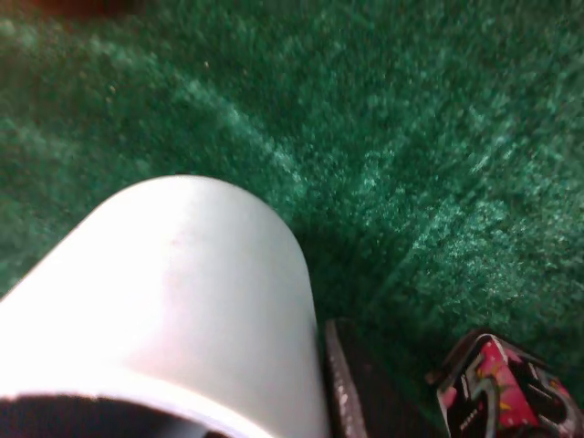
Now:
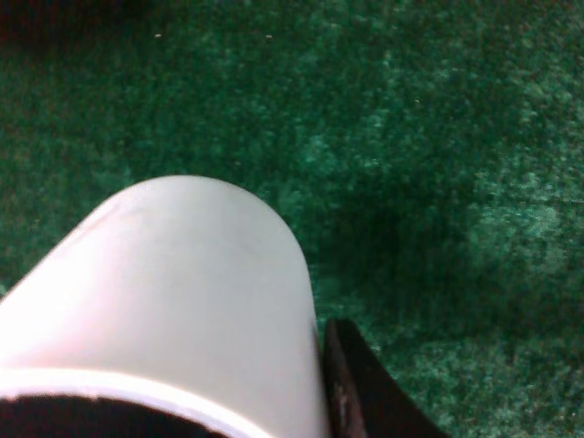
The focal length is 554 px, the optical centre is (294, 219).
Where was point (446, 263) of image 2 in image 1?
out of view
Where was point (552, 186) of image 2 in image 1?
out of view
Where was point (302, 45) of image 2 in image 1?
out of view
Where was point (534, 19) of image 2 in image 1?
out of view
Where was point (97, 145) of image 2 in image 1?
[495, 83]
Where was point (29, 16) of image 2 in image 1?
out of view
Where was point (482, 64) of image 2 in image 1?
out of view
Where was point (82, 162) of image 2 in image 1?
[468, 95]
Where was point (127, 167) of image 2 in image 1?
[511, 121]
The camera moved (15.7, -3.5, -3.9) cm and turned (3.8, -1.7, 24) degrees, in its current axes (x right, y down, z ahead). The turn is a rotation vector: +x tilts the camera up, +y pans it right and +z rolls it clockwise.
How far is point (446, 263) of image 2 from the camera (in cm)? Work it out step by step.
Same point in image 1: out of view, so can't triangulate
Depth ≈ 28.9 cm
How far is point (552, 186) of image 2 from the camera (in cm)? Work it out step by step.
Same point in image 1: out of view, so can't triangulate
Depth ≈ 28.1 cm
